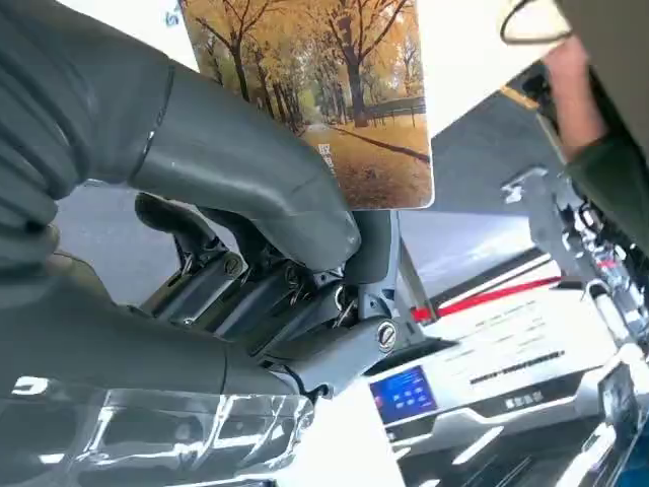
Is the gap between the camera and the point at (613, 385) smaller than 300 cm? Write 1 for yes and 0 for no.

0

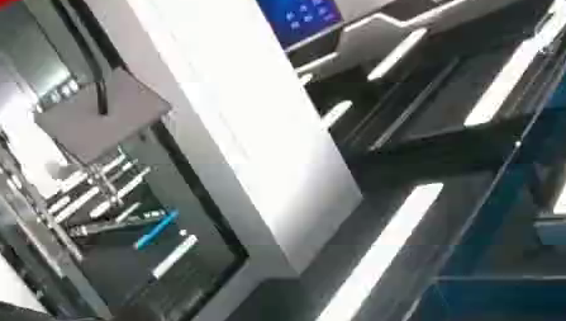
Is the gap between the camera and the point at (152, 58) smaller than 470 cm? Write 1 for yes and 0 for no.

1

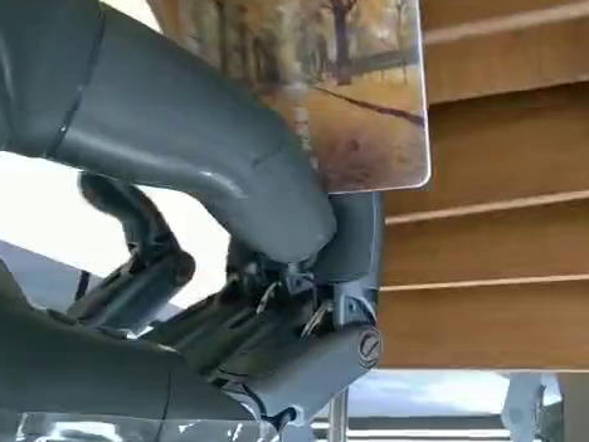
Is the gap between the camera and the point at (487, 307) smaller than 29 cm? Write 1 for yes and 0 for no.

1

